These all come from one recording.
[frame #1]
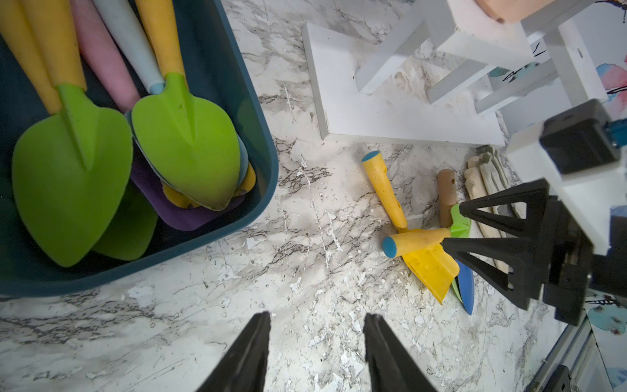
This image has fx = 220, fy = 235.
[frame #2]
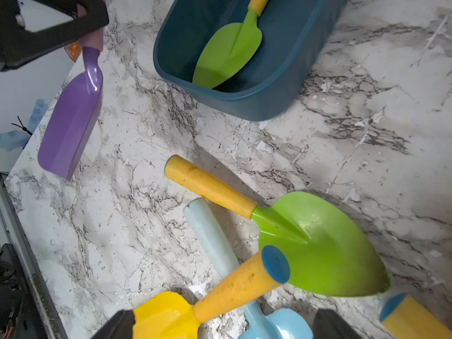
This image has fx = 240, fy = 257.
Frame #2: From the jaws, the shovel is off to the right as seen in the photo.
